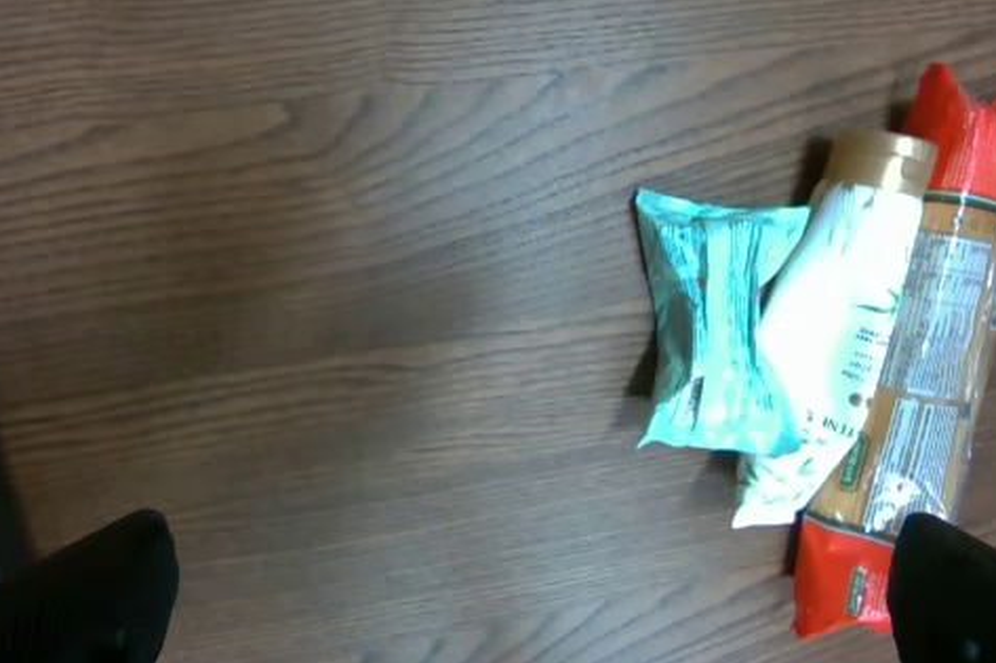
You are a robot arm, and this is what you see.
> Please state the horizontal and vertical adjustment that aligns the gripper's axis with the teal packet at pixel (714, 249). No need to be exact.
The gripper should go 0.09 m to the right and 0.04 m down.
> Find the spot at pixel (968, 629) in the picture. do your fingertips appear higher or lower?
The fingertips are higher in the picture.
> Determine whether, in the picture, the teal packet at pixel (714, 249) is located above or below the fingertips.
In the picture, the teal packet at pixel (714, 249) is above the fingertips.
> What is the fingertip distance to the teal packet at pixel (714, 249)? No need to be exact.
The gap is 0.25 m.
